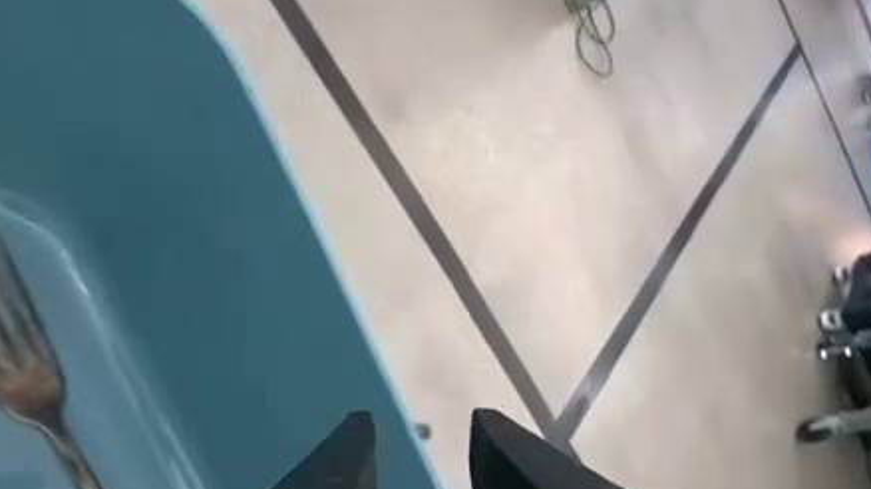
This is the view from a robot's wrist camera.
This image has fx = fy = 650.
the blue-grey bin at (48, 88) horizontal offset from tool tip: Left by 4 inches.
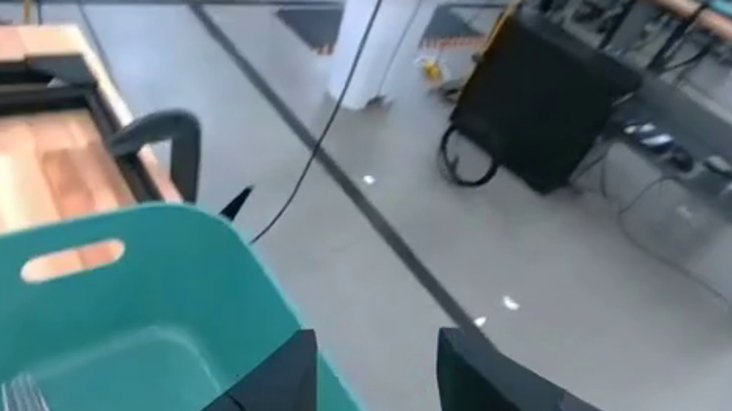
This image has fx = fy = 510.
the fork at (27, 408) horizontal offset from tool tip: Left by 8 inches.
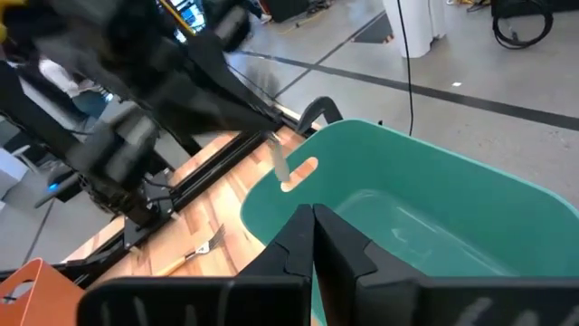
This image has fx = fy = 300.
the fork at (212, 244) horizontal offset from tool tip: Left by 6 inches.
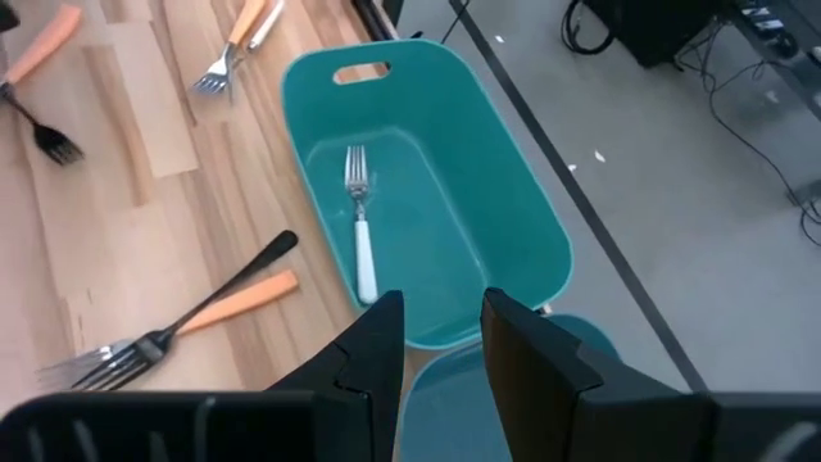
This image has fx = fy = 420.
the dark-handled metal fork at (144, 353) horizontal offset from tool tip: Left by 9 inches.
